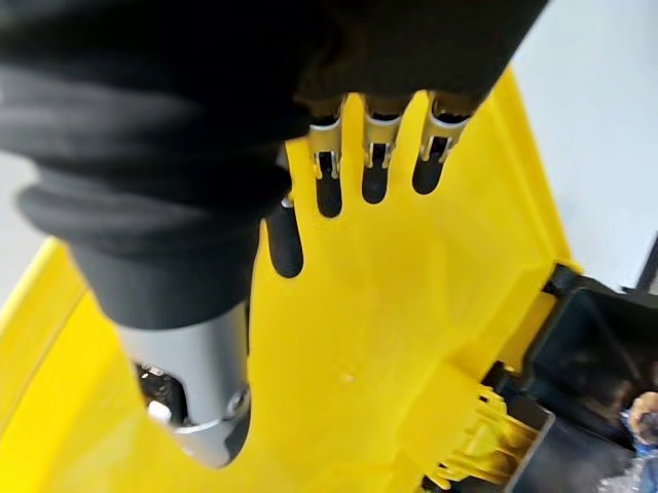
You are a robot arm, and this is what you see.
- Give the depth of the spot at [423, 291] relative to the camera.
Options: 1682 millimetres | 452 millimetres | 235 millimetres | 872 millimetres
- 235 millimetres
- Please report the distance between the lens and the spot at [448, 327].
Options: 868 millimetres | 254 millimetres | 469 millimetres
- 254 millimetres
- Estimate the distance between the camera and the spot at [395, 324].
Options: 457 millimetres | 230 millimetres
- 230 millimetres
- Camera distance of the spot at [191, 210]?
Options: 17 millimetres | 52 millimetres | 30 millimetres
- 52 millimetres
